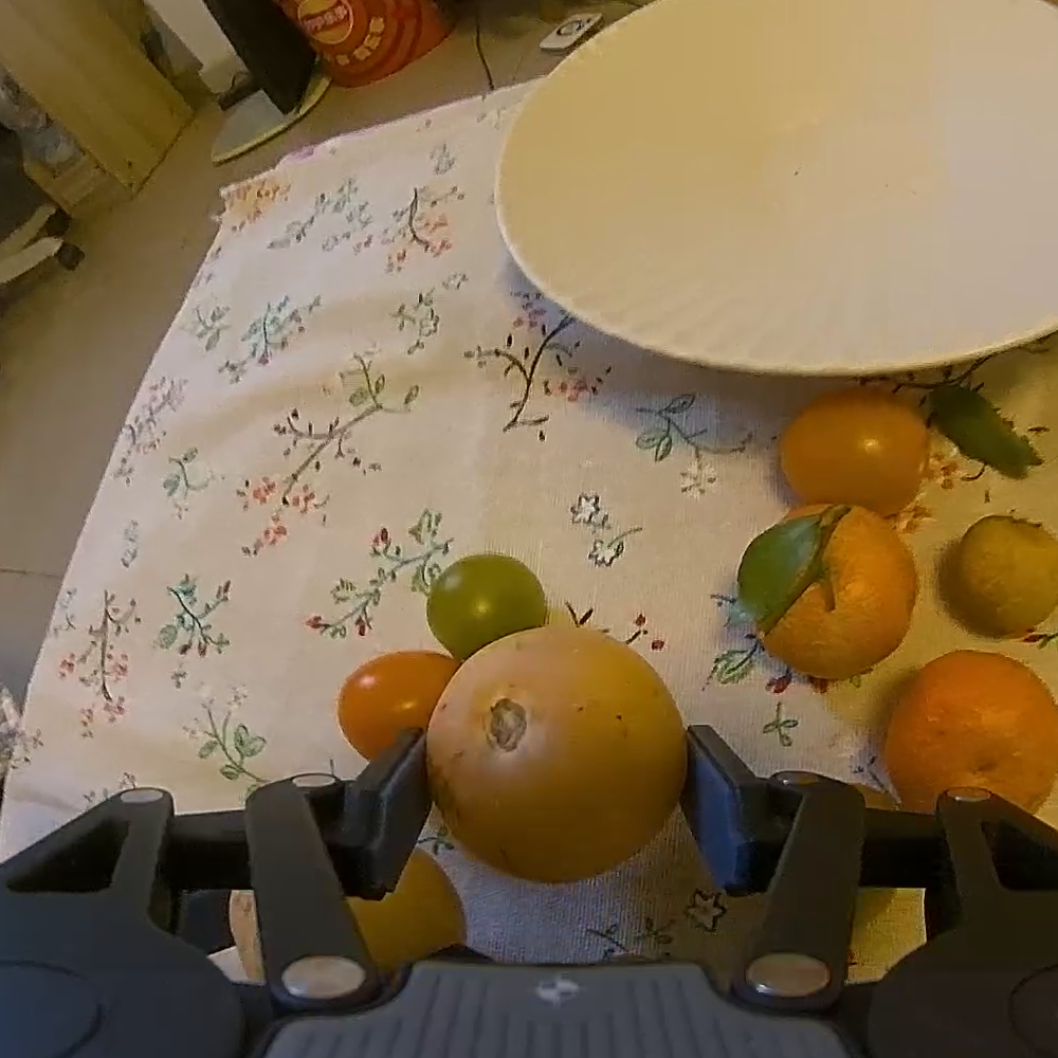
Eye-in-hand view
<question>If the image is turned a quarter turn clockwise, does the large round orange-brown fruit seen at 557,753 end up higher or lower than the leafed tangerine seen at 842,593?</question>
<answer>Higher</answer>
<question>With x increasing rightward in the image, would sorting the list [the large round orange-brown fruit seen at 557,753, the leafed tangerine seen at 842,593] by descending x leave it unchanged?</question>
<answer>No</answer>
